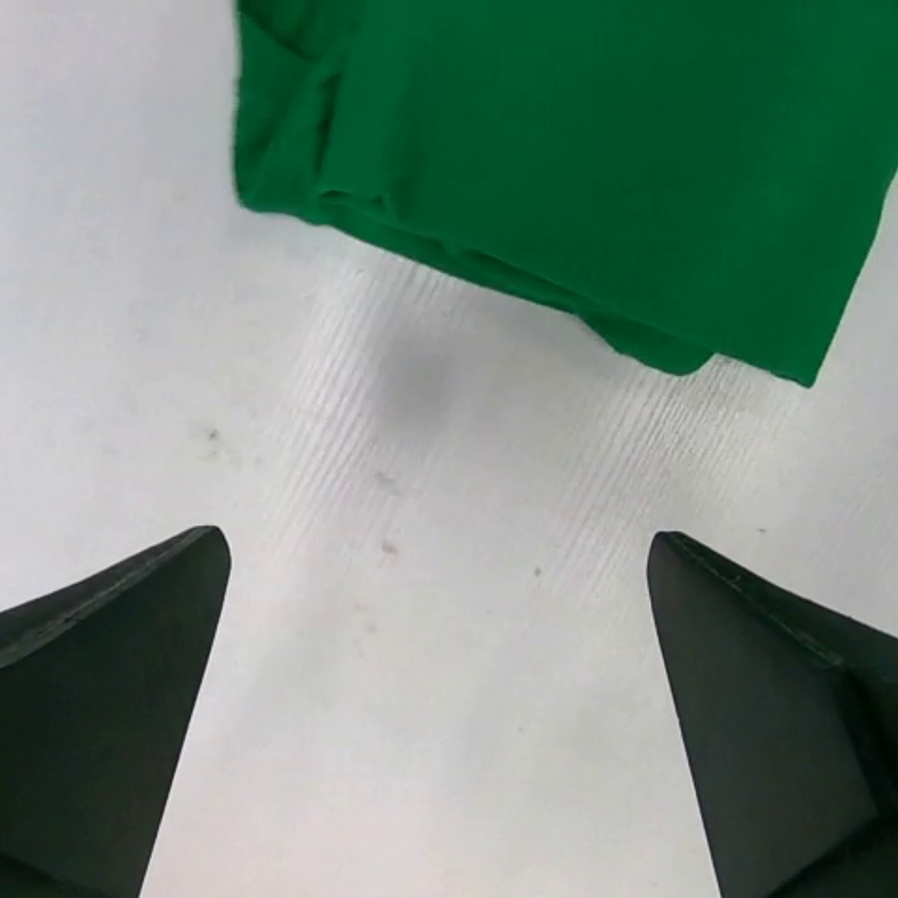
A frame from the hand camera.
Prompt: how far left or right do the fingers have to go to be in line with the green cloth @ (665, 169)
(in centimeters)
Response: 7.2 right

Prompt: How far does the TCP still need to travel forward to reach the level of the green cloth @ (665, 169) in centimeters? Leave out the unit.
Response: 14.8

